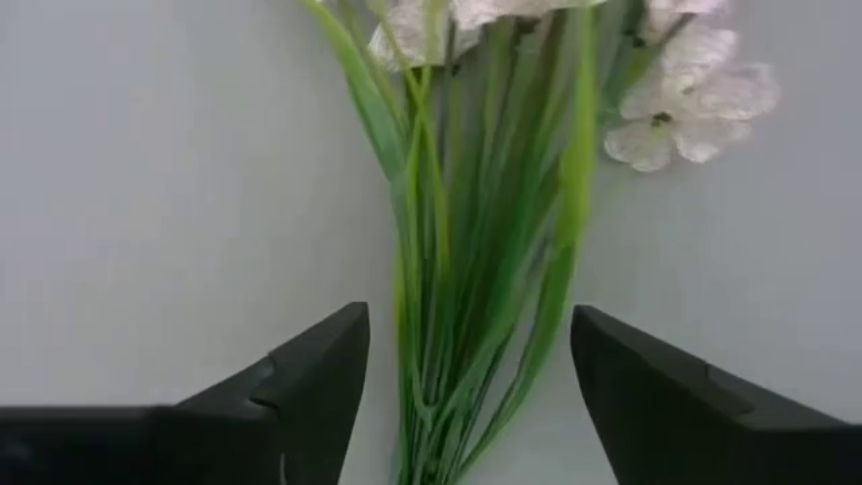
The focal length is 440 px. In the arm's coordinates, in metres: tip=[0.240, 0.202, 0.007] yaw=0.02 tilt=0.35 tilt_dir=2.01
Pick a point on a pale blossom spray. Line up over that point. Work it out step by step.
Pale blossom spray: pixel (470, 231)
Where the gripper would land: (475, 317)
Error right in the picture ~ -0.002 m
Error up in the picture ~ 0.021 m
Picture right, in the arm's axes = (cos(yaw), sin(yaw)) = (cos(0.02), sin(0.02)) = (1.000, 0.020)
Picture up, in the arm's axes = (-sin(yaw), cos(yaw)) = (-0.020, 1.000)
Move = error right * picture right + error up * picture up = -0.002 * (1.000, 0.020) + 0.021 * (-0.020, 1.000) = (-0.002, 0.021) m
New position = tip + move = (0.240, 0.202) + (-0.002, 0.021) = (0.238, 0.223) m
Distance to move = sqrt((-0.002)**2 + 0.021**2) = 0.021 m
Already lined up (within 0.02 m)? 0.021 >= 0.02, so no
